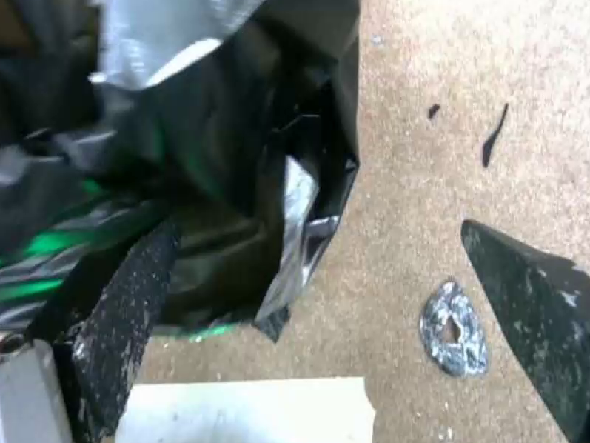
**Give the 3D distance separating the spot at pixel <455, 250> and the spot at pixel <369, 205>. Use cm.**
9.1

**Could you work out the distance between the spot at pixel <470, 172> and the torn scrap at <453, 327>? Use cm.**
11.7

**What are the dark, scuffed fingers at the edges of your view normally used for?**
Gripping and picking up objects

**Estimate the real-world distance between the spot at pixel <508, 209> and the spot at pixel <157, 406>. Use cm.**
39.4

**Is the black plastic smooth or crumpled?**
Crumpled

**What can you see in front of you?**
A crumpled black plastic bag or sheet lies on a speckled tan surface beside a white flat piece, with a small silvery scrap and dark bits near my gripper fingers.

